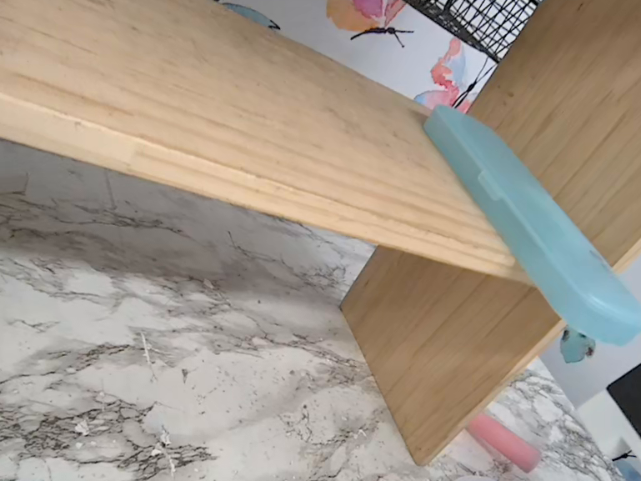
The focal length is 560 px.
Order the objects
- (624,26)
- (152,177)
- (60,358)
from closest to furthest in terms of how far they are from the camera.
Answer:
(152,177)
(60,358)
(624,26)

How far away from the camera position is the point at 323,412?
0.475 metres

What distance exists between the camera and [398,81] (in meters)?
0.715

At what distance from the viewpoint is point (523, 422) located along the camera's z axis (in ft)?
2.092

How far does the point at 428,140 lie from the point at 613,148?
126 mm

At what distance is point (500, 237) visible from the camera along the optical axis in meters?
0.356

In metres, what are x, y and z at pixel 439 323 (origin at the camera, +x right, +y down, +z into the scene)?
(0.103, 0.069, 0.477)

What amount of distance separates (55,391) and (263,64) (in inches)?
9.28

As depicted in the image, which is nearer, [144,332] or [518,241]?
[518,241]

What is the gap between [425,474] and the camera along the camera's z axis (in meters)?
0.481

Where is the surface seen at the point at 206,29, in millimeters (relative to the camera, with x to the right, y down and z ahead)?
(-63, -106, 337)

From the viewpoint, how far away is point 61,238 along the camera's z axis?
47.2 centimetres

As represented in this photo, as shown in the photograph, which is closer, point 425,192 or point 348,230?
point 348,230

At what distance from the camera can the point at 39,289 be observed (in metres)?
0.421

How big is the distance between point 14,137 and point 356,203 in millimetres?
143

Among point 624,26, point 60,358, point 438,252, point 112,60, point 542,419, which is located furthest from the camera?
point 542,419

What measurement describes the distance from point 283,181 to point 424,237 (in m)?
0.089

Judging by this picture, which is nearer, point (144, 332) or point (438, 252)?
point (438, 252)

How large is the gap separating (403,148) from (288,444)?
225mm

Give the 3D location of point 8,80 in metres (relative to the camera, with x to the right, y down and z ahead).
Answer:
(-0.100, -0.046, 0.192)

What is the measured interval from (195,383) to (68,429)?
104 mm

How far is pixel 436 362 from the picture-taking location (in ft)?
1.549

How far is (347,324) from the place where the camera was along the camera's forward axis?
0.598 metres
